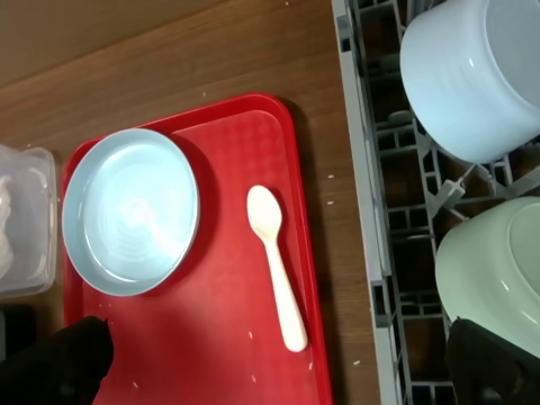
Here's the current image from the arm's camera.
Which half of the photo, right or left, would you crop off to keep the plate at (131, 212)? Right
Suppose a sheet of paper hides the photo's right half. Would most of the plate at (131, 212) be hidden? No
